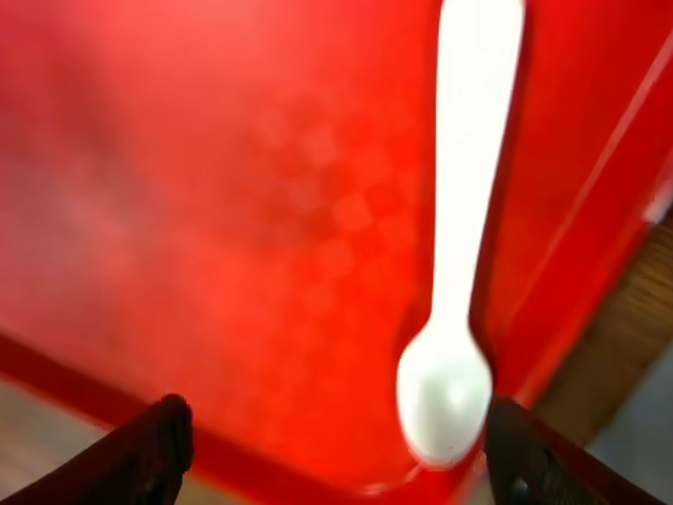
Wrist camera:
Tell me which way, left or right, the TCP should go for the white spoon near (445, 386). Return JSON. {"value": "right"}
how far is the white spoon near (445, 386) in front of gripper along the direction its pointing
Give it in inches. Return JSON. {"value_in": 2.2}
